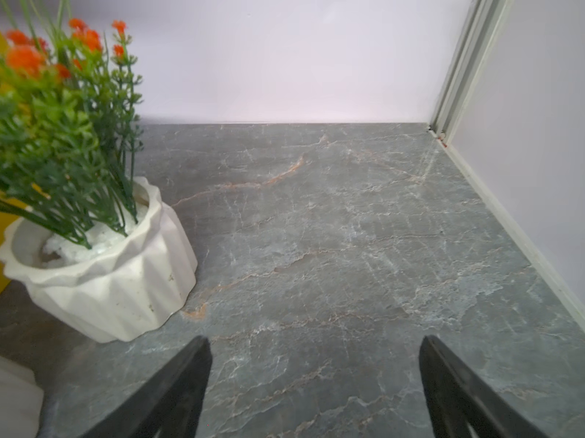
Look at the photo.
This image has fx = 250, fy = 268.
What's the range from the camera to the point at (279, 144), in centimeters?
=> 38.1 centimeters.
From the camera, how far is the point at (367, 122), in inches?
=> 17.0 inches.
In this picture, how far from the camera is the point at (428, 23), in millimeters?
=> 334 millimeters.
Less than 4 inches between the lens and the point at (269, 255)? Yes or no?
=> No.
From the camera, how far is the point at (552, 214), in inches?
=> 10.1 inches.
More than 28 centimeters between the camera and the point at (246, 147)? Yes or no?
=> Yes.
